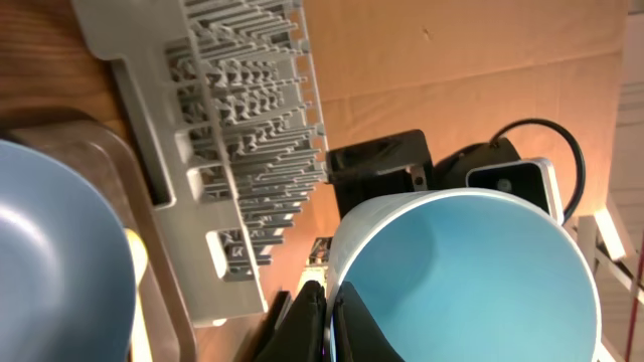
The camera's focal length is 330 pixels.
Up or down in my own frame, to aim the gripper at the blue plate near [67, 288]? You'd move down.
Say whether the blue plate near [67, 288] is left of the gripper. yes
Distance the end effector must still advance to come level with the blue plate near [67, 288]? I'd say 0.108m.
